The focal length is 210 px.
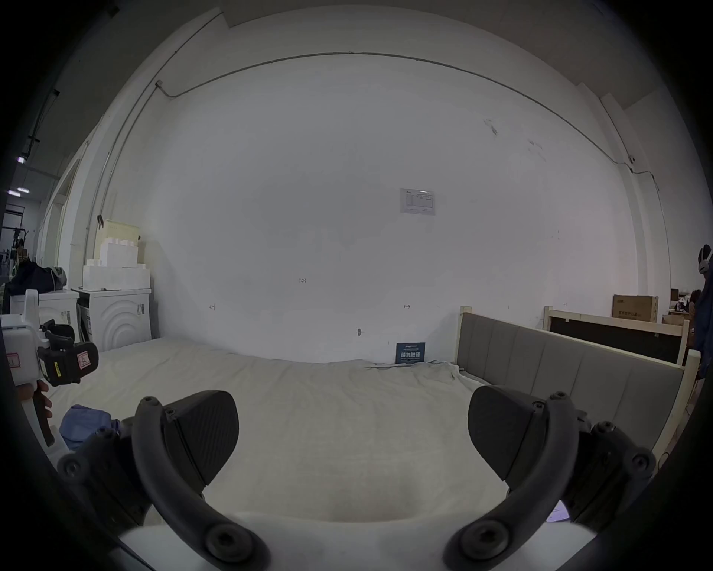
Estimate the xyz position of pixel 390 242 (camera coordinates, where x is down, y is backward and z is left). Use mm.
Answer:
(-249, -1191, -193)

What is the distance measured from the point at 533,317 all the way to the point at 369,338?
4.060 ft

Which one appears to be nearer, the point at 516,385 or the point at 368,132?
the point at 516,385

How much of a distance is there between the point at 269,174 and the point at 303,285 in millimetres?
772

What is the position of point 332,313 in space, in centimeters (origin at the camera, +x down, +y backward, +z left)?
(15.8, -118.9, 13.9)

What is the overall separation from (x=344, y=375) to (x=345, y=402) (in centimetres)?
25.4

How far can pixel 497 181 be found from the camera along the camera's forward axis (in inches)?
46.80

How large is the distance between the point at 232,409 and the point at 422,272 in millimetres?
1204

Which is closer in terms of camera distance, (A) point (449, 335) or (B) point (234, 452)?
(B) point (234, 452)

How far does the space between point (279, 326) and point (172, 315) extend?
3.046ft

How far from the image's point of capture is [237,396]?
639 mm

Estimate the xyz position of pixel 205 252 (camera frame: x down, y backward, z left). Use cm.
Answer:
(-22.8, -118.7, 103.2)

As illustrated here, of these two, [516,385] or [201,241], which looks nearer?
[516,385]

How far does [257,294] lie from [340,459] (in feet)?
3.38

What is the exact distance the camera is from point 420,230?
1192 mm

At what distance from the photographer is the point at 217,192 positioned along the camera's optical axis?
3.887 ft

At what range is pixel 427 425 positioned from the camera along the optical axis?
1.772 ft

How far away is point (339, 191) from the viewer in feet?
3.90

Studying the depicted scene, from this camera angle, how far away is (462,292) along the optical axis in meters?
1.19

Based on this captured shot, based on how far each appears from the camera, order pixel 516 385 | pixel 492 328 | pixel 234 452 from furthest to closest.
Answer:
1. pixel 492 328
2. pixel 516 385
3. pixel 234 452

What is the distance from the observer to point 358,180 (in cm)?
118.9

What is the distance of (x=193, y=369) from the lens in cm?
76.3

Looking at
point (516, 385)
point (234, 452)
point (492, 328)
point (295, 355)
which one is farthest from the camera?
point (295, 355)
